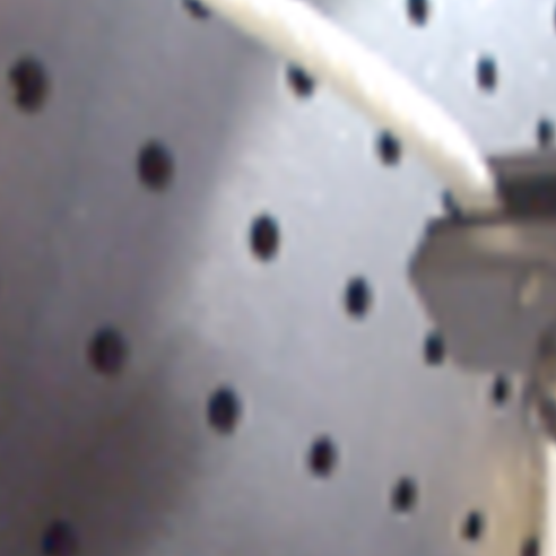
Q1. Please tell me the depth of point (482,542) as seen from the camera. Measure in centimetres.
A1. Roughly 21.0 cm from the viewpoint.

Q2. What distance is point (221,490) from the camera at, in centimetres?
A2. 16.3 cm.

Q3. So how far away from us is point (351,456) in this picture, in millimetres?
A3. 183 mm or so.

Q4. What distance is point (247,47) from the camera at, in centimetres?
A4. Looks like 16.4 cm.

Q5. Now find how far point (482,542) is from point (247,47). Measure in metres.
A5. Around 0.106 m, point to point.

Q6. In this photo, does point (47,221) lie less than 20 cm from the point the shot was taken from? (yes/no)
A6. yes

